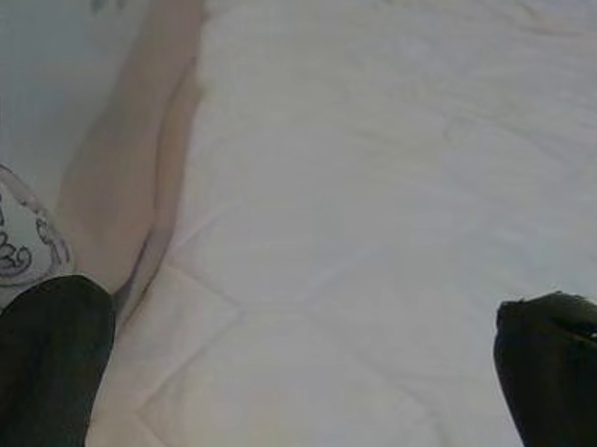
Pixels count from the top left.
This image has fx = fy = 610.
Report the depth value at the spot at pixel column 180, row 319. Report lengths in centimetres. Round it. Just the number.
36
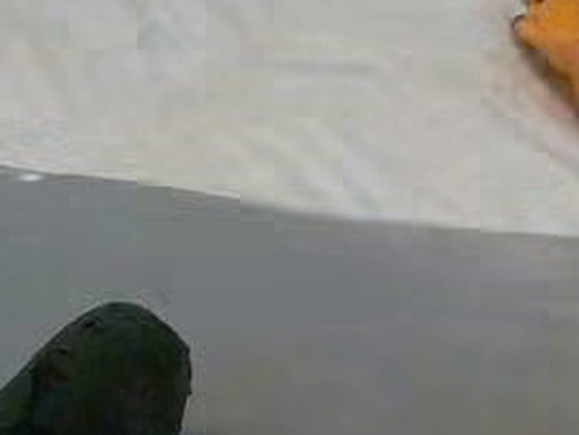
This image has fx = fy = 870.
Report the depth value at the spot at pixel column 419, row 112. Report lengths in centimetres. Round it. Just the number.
51
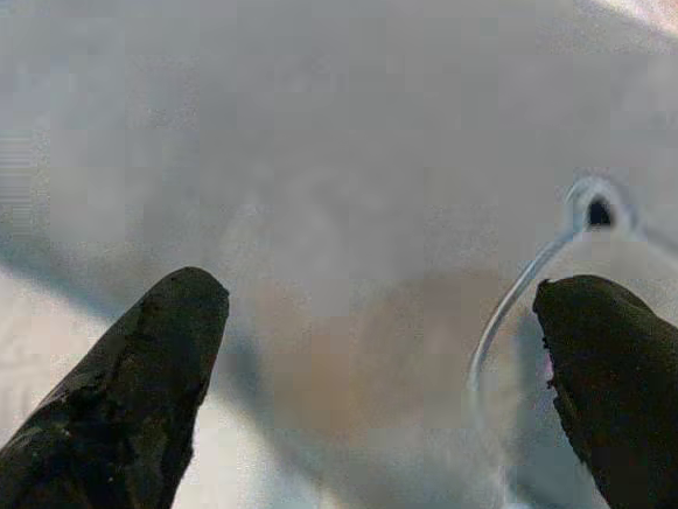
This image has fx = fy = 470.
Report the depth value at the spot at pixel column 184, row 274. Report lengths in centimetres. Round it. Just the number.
9
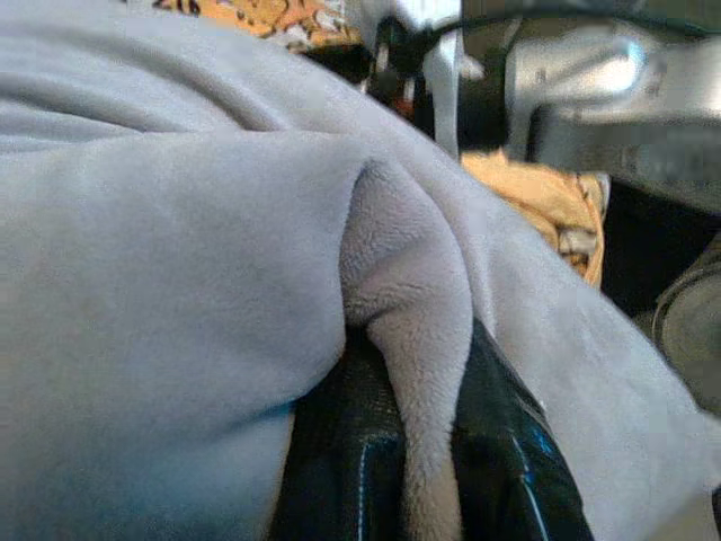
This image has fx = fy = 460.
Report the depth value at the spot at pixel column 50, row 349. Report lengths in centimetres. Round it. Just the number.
5
